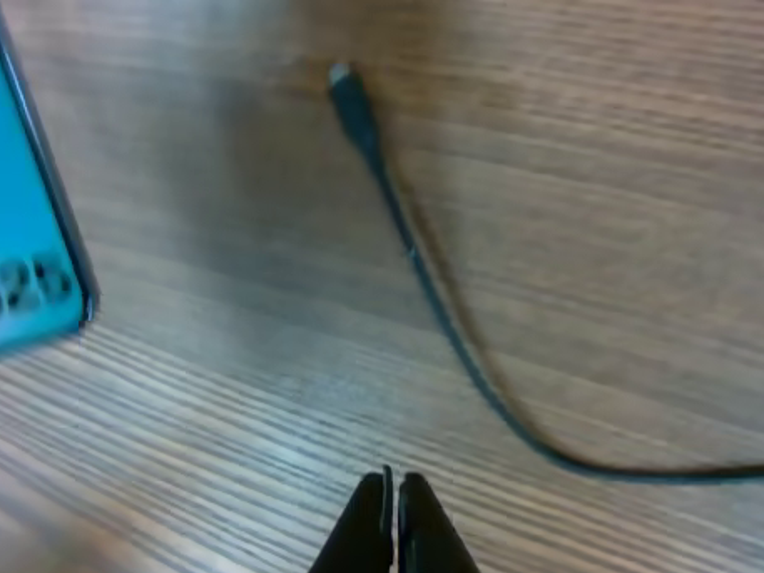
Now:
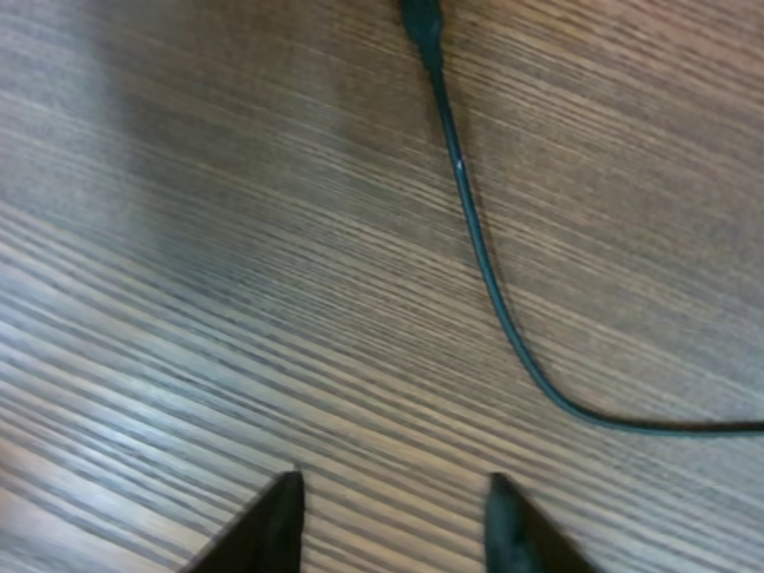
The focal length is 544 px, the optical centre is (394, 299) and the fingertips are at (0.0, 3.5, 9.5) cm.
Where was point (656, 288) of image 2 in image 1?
[626, 338]
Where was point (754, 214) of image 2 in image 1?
[717, 252]
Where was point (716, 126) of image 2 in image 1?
[656, 173]
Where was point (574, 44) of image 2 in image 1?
[500, 123]
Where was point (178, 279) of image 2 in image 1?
[252, 383]
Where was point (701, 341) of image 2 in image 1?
[684, 386]
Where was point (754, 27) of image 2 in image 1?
[676, 72]
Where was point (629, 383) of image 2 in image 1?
[617, 433]
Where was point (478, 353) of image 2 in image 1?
[468, 414]
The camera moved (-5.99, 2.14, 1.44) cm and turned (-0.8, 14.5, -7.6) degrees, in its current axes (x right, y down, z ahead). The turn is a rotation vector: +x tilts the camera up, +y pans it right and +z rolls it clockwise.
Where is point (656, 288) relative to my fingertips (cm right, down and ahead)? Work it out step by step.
Match in image 1: (626, 338)
Lens distortion: small
Without the rotation = (626, 338) rotated by (0.8, -14.5, 7.6) degrees = (470, 347)
Parallax in x = 470 - 656 = -186 px
Pixels from centre = 470 - 394 = 76 px
Depth = (focal length * move right - pixels from centre * move ahead) / parallax = (544 * (-5.99) - 76 * 1.44) / (-186) = (-3258.56 - 109.44) / (-186) = -3368 / (-186) = 18.1 cm
Right of the camera = (x - centre x) * depth / focal length = (656 - 394) * 18.1 / 544 = 8.7 cm
Down from the camera = (y - centre y) * depth / focal length = (288 - 299) * 18.1 / 544 = -0.4 cm
Offset = (right, down, depth) - fingertips = (8.7, -0.4, 18.1) - (0.0, 3.5, 9.5) = (8.7, -3.9, 8.6) cm
If I closed now, would that point be between the fingertips? no
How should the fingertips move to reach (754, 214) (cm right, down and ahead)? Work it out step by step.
Match in image 1: (717, 252)
Lens distortion: small
Without the rotation = (717, 252) rotated by (0.8, -14.5, 7.6) degrees = (556, 280)
Parallax in x = 556 - 754 = -198 px
Pixels from centre = 556 - 394 = 162 px
Depth = (focal length * move right - pixels from centre * move ahead) / parallax = (544 * (-5.99) - 162 * 1.44) / (-198) = (-3258.56 - 233.28) / (-198) = -3491.84 / (-198) = 17.6 cm
Right of the camera ≈ 11.8 cm
Down from the camera ≈ -2.8 cm
Offset = (right, down, depth) - fingertips = (11.8, -2.8, 17.6) - (0.0, 3.5, 9.5) = (11.8, -6.3, 8.1) cm
If I closed now, would that point be between the fingertips? no
